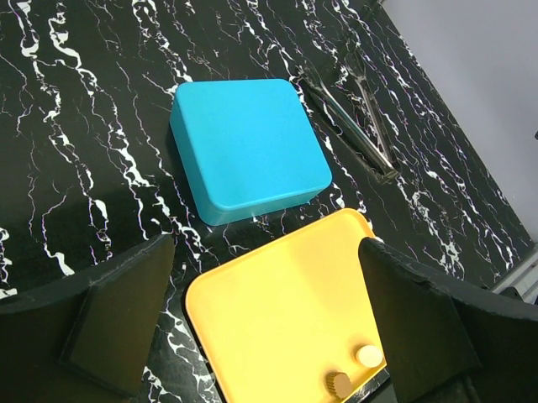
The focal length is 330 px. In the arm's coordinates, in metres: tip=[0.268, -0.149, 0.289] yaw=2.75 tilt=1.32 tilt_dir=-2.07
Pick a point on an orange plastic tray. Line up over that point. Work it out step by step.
Orange plastic tray: at (282, 316)
Going straight down, the gripper lands at: (180, 311)
Gap right in the image ≈ 0.132 m
Gap up in the image ≈ 0.000 m
Image right, in the arm's axes = (cos(yaw), sin(yaw)) = (cos(2.75), sin(2.75)) = (-0.924, 0.382)
Image up, in the arm's axes = (-sin(yaw), cos(yaw)) = (-0.382, -0.924)
Move = gap right × image right + gap up × image up = 0.132 × (-0.924, 0.382) + 0.000 × (-0.382, -0.924) = (-0.122, 0.050) m
Goal = tip + move = (0.268, -0.149) + (-0.122, 0.050) = (0.146, -0.099) m
Distance to move = √((-0.122)² + 0.050²) = 0.132 m
Lined up already (within 0.02 m)? 0.132 ≥ 0.02, so no
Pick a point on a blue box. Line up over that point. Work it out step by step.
Blue box: at (250, 153)
Going straight down, the gripper lands at: (180, 311)
Gap right in the image ≈ 0.057 m
Gap up in the image ≈ 0.191 m
Image right, in the arm's axes = (cos(yaw), sin(yaw)) = (cos(2.75), sin(2.75)) = (-0.924, 0.382)
Image up, in the arm's axes = (-sin(yaw), cos(yaw)) = (-0.382, -0.924)
Move = gap right × image right + gap up × image up = 0.057 × (-0.924, 0.382) + 0.191 × (-0.382, -0.924) = (-0.126, -0.155) m
Goal = tip + move = (0.268, -0.149) + (-0.126, -0.155) = (0.142, -0.304) m
Distance to move = √((-0.126)² + (-0.155)²) = 0.200 m
Lined up already (within 0.02 m)? 0.200 ≥ 0.02, so no
